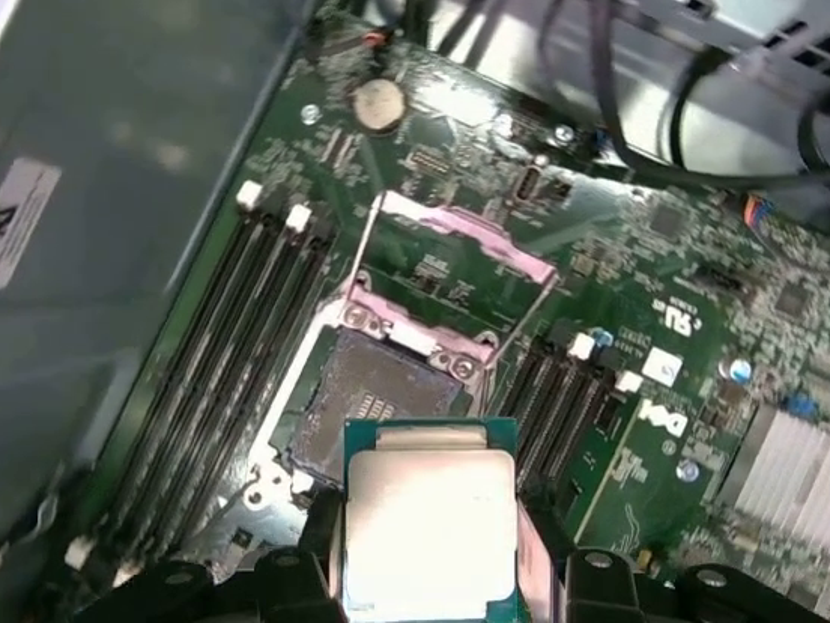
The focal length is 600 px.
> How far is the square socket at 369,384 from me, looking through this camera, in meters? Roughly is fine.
Estimated at 0.23 m.
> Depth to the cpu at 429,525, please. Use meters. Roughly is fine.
The depth is 0.15 m.
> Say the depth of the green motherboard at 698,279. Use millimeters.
It's about 236 mm away.
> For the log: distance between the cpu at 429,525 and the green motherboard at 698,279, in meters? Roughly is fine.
Somewhere around 0.15 m.
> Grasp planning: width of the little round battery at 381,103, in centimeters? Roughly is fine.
Approximately 2 cm.
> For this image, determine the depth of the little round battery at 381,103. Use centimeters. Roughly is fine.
That's 23 cm.
